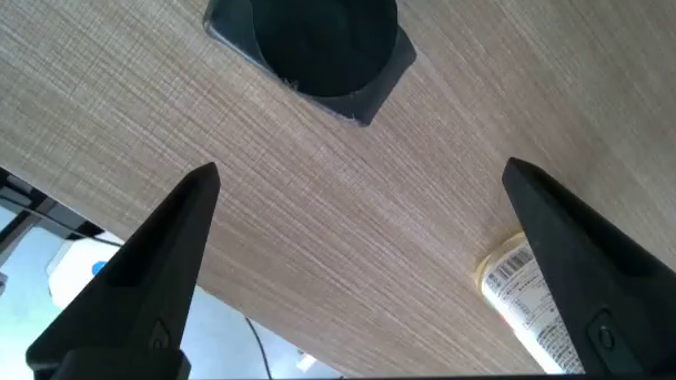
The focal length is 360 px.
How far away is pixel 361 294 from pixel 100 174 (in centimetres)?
17.9

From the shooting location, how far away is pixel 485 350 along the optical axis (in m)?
0.288

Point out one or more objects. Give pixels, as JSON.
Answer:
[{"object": "barcode label", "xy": [526, 295]}]

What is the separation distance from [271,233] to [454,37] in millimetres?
159

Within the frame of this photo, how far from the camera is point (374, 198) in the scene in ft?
0.758

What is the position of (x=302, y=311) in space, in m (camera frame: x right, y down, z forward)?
(-0.025, 0.085, 0.251)

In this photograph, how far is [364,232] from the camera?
23.8 centimetres

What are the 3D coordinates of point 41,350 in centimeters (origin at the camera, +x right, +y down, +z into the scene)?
(-5.1, 2.8, 6.1)

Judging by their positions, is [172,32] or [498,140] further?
[498,140]

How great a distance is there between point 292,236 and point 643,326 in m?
0.185

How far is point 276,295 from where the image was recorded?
0.799 ft

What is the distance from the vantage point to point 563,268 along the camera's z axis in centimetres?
9.2

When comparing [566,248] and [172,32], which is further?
[172,32]

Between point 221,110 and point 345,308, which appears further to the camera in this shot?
point 345,308

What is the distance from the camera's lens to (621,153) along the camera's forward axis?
9.73 inches

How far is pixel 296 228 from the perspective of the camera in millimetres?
230

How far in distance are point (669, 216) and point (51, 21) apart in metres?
0.409

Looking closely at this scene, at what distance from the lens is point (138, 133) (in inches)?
7.80
